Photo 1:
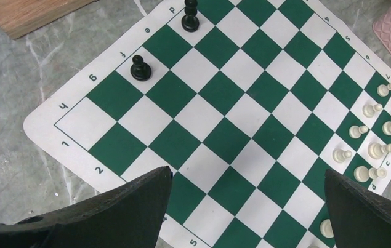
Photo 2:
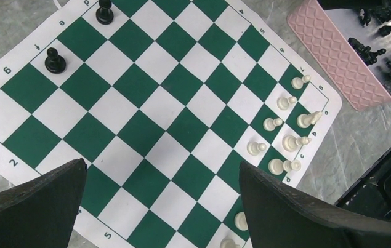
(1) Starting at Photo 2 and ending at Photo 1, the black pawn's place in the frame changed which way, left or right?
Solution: right
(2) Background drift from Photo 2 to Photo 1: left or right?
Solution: right
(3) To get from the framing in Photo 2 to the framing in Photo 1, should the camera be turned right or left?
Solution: left
